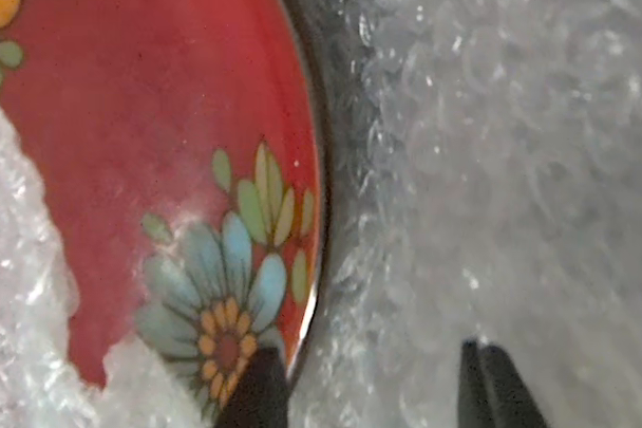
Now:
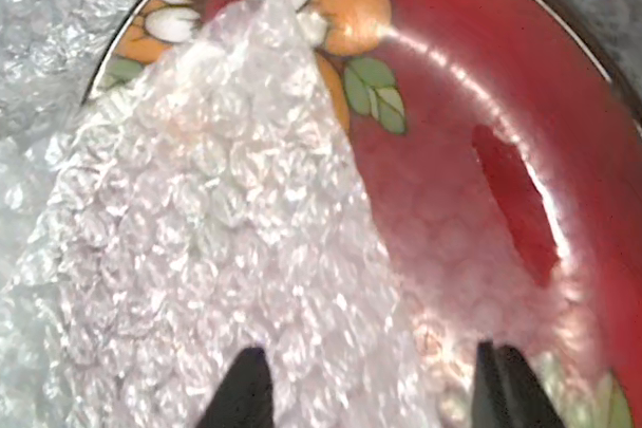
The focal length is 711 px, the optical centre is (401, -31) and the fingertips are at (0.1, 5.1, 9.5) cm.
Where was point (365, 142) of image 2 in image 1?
[36, 3]
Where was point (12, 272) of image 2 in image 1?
out of view
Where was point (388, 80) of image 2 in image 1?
out of view
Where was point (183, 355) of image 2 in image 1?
out of view
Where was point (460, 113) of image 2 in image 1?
out of view
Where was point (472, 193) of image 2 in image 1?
[130, 20]
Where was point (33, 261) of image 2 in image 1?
out of view
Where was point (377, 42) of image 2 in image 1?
out of view
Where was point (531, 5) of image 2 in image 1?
out of view
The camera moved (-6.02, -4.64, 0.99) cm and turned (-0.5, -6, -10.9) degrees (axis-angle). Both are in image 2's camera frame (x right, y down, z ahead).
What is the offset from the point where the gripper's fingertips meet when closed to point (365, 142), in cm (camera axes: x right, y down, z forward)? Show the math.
In image 1: (36, 3)
Lens distortion: small
Without the rotation = (36, 3) rotated by (0.5, 6, 10.9) degrees = (126, -64)
Shift in x = 126 - 365 = -239 px
Pixels from centre = 126 - 401 = -275 px
Depth = (focal length × move right - pixels from centre × move ahead) / shift = (711 × (-6.02) - (-275) × 0.99) / (-239) = (-4280.22 - (-272.25)) / (-239) = -4007.97 / (-239) = 16.8 cm
Right of the camera ≈ -0.9 cm
Down from the camera ≈ 3.8 cm
From the fingertips = (right, down, depth) - fingertips = (-0.9, 3.8, 16.8) - (0.1, 5.1, 9.5) = (-1.0, -1.3, 7.3) cm
Would the fingertips close on that exact spot? no
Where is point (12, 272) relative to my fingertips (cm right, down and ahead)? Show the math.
In image 1: out of view, so can't triangulate
Estimated depth ≈ 17.4 cm
Right of the camera ≈ -9.5 cm
Down from the camera ≈ 6.9 cm
From the fingertips = (right, down, depth) - fingertips = (-9.5, 6.9, 17.4) - (0.1, 5.1, 9.5) = (-9.6, 1.8, 7.9) cm
Would the fingertips close on that exact spot? no
